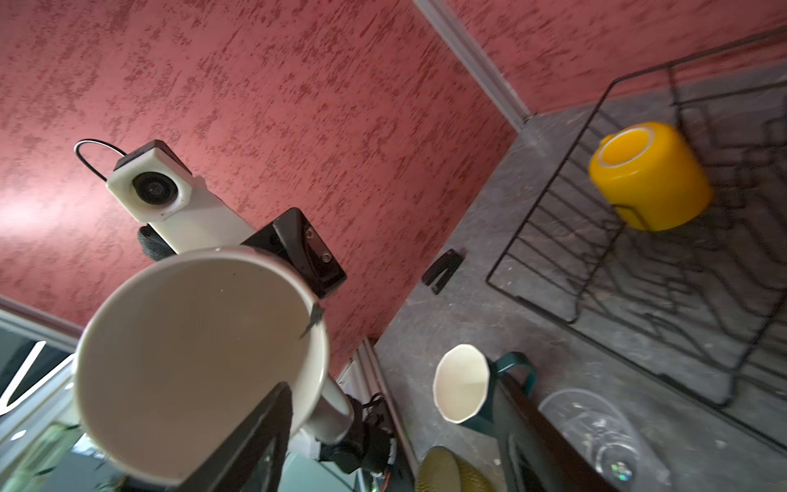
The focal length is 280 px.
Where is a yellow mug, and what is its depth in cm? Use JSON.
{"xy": [650, 177], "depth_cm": 28.8}
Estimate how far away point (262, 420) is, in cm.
7.2
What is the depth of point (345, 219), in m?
0.708
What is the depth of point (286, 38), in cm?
58.7
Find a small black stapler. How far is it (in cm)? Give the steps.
Pixel: (443, 270)
Endpoints: (428, 286), (456, 251)
Size in pixels = sqrt((456 - 428)^2 + (286 - 251)^2) = 45 px
Actual size: about 10.9 cm
Distance = focal length * actual size / size in pixels = 280 * 10.9 / 45 = 67.8 cm
